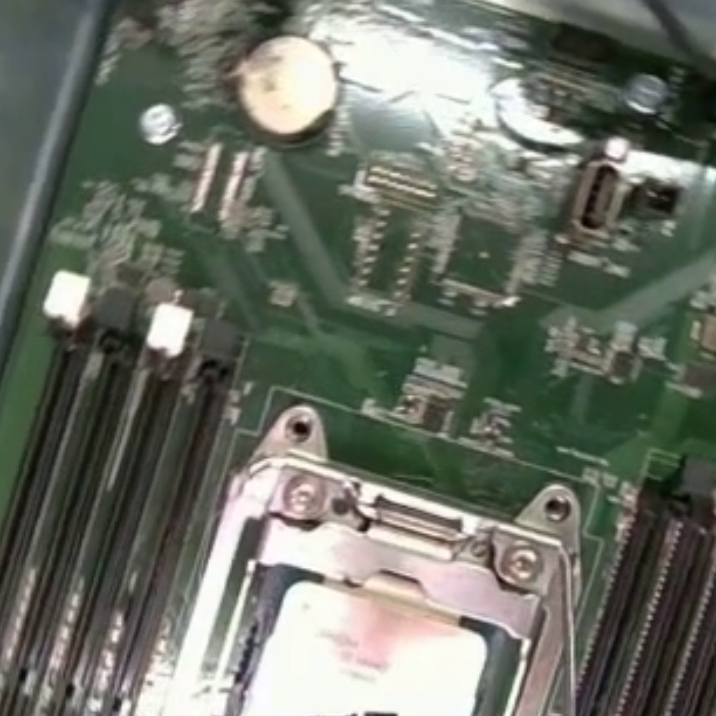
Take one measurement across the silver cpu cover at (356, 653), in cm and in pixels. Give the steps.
Actual span ≈ 8.0 cm
Edge pixels: (195, 607), (568, 715)
Span in the image = √((568 − 195)² + (715 − 607)²) = 388 px
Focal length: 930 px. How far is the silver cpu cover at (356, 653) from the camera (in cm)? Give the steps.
Distance = focal length × actual span / span in the image = 930 × 8.0 / 388 = 19.2 cm
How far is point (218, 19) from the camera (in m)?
0.193
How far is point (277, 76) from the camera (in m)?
0.186
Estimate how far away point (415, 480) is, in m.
0.193
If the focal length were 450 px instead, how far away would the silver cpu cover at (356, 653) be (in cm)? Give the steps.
Distance = focal length × actual span / span in the image = 450 × 8.0 / 388 = 9.3 cm
